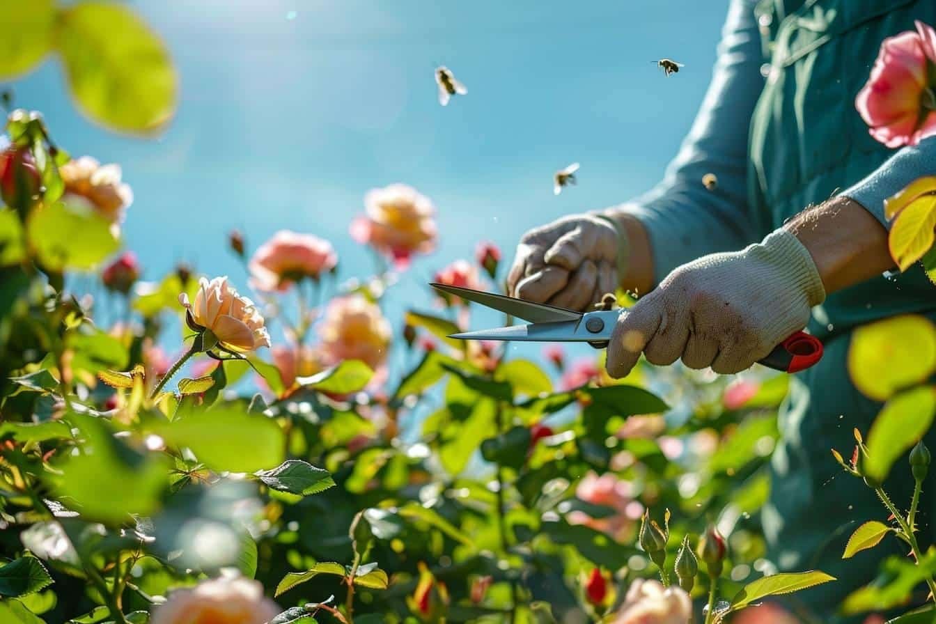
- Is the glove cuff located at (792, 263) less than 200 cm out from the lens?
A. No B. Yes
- B
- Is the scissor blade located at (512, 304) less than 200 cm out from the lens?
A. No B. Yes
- B
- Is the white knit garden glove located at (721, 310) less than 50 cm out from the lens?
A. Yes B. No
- B
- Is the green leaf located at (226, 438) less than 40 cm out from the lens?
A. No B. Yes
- A
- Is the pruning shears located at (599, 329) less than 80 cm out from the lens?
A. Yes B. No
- B
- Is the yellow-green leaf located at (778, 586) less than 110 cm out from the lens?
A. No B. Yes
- B
